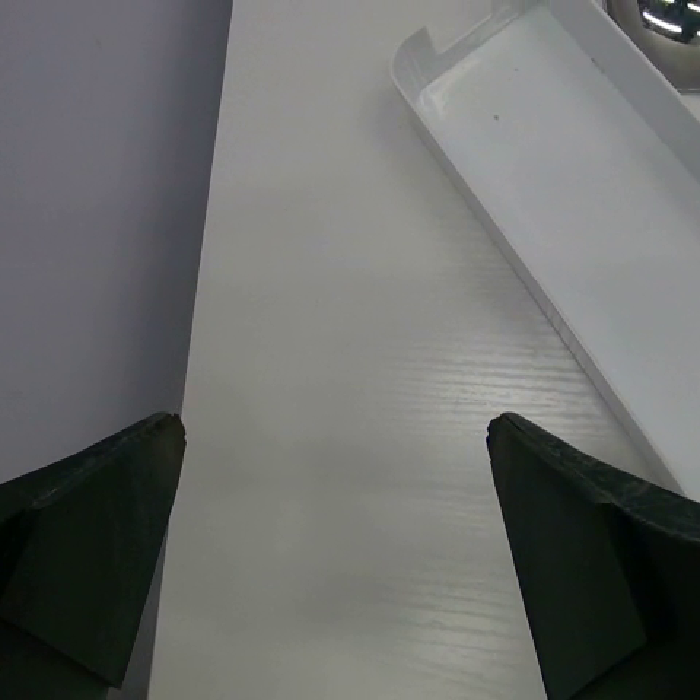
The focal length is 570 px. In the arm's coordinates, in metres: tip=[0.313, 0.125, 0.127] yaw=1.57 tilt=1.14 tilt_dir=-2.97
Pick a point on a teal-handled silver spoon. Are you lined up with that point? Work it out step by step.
Teal-handled silver spoon: pixel (689, 37)
Spot straight below the gripper: (428, 445)
Gap right in the picture ~ 0.115 m
Gap up in the picture ~ 0.153 m
Picture right, in the arm's axes = (cos(yaw), sin(yaw)) = (cos(1.57), sin(1.57)) = (0.001, 1.000)
Picture up, in the arm's axes = (-sin(yaw), cos(yaw)) = (-1.000, 0.001)
Move = gap right * picture right + gap up * picture up = 0.115 * (0.001, 1.000) + 0.153 * (-1.000, 0.001) = (-0.153, 0.115) m
New position = tip + move = (0.313, 0.125) + (-0.153, 0.115) = (0.160, 0.240) m
Distance to move = sqrt((-0.153)**2 + 0.115**2) = 0.191 m
Lined up (within 0.02 m)? 0.191 >= 0.02, so no
